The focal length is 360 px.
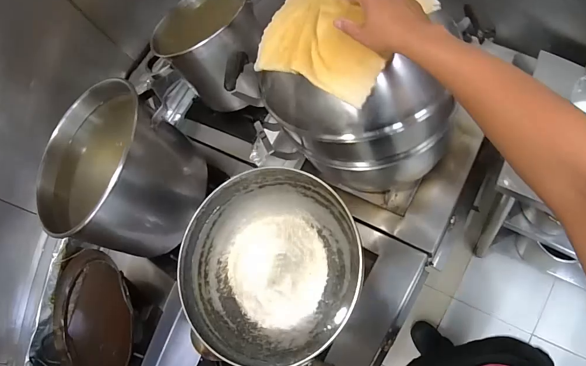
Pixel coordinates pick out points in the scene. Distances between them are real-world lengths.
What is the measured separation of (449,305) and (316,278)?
1032 millimetres

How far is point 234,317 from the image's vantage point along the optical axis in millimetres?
509

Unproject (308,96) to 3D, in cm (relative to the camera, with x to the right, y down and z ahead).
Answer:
(2.5, -16.0, 65.1)

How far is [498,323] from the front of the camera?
1.12 meters

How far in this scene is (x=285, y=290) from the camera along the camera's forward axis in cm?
50.0

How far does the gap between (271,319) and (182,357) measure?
52.4 centimetres

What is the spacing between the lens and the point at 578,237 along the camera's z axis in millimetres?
225

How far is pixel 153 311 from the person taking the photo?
33.81 inches

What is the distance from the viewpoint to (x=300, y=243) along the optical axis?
0.52 metres

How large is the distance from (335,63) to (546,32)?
2.278 feet

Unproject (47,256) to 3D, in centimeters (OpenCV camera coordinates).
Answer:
(-75.5, 18.6, 88.4)

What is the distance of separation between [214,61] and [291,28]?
0.979 ft

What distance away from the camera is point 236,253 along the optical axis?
546mm

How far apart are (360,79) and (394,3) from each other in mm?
144

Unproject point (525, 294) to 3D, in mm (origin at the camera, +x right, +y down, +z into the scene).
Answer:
(877, 409, 1108)

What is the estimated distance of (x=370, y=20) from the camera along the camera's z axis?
0.42 meters

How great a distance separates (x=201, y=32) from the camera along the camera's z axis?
78.3 centimetres
